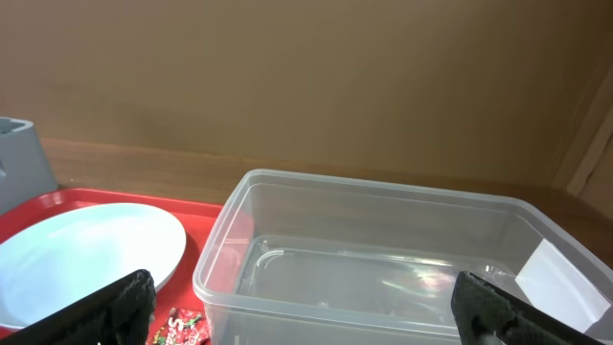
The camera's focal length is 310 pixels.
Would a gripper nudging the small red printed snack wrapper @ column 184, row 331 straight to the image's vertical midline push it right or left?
right

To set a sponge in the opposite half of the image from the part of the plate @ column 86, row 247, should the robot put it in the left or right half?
right

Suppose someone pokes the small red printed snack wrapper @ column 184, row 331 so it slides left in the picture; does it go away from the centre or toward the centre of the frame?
away from the centre

